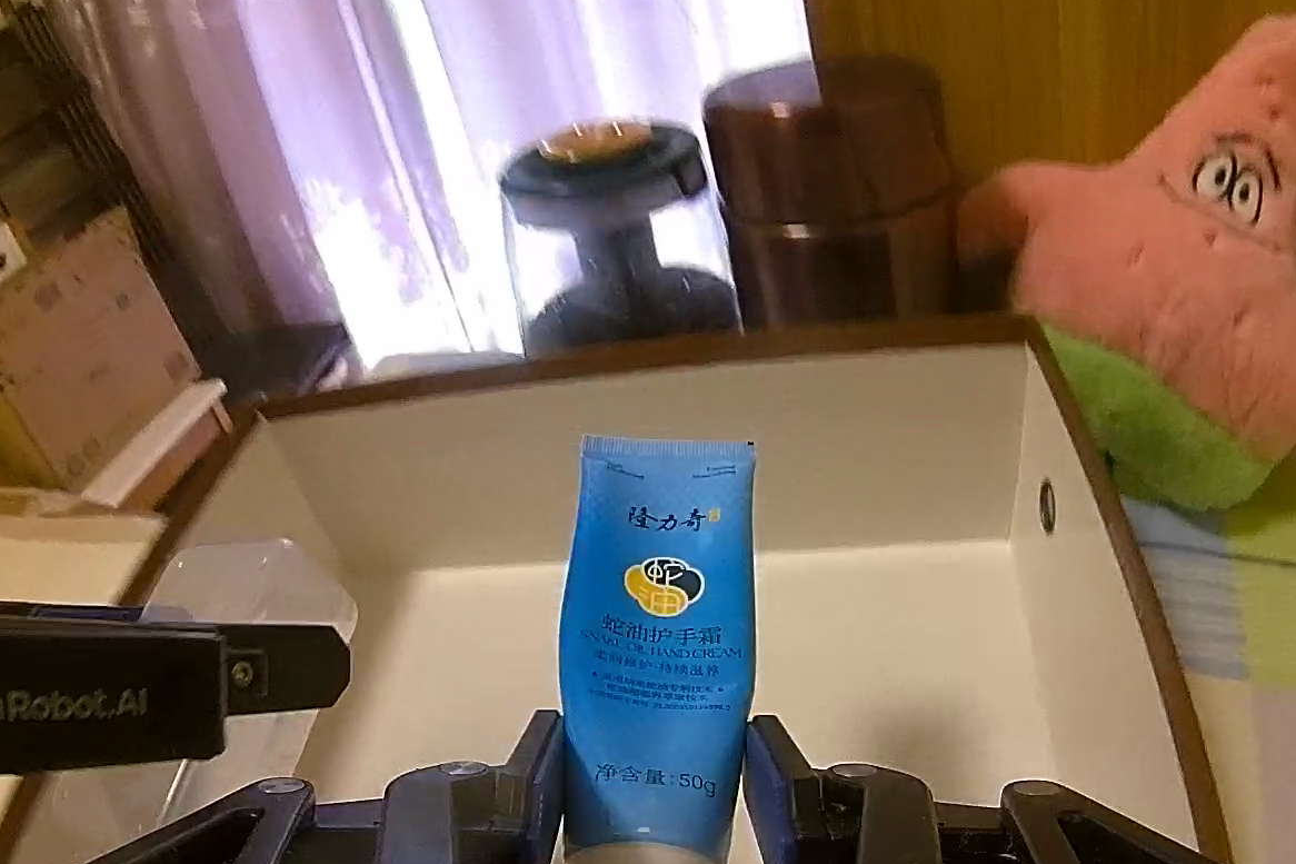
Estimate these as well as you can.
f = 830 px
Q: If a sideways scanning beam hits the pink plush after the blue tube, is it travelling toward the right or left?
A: right
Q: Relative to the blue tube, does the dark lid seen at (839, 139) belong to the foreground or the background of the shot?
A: the background
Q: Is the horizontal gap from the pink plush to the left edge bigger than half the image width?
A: yes
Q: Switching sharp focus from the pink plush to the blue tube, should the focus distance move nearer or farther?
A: nearer
